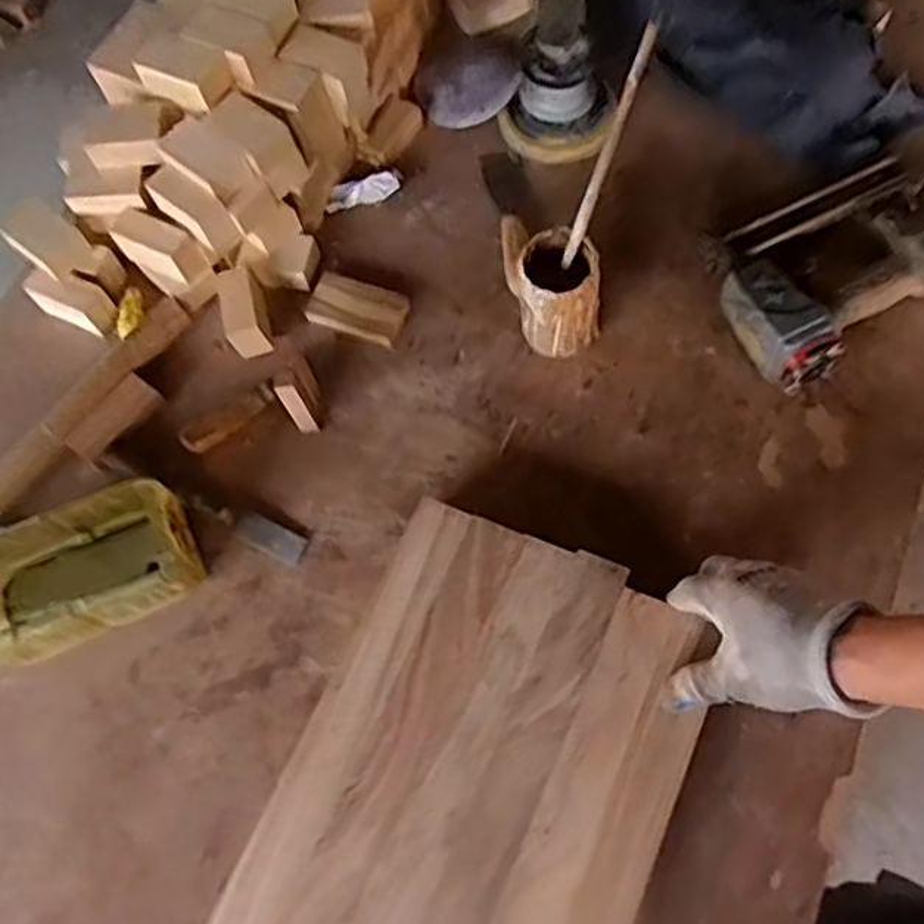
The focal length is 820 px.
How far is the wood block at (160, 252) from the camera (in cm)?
70.3
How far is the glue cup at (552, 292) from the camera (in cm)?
69.2
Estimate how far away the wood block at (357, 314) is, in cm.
73.6
